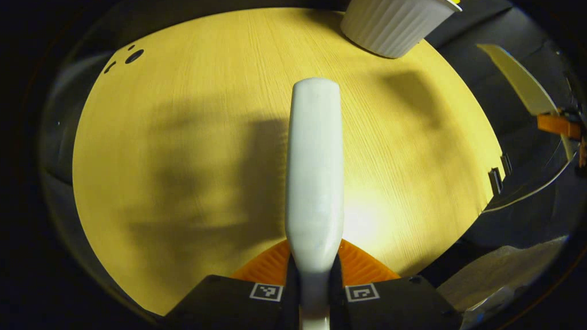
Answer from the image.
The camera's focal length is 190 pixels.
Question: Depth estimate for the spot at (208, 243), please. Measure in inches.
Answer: 7.0 inches

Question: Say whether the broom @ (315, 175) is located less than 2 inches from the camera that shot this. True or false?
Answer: false

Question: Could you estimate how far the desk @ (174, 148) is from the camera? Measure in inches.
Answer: 7.6 inches

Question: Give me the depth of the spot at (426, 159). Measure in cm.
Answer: 23.9 centimetres

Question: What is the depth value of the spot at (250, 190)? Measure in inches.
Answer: 7.8 inches

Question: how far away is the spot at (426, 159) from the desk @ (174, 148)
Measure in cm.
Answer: 36.7 centimetres

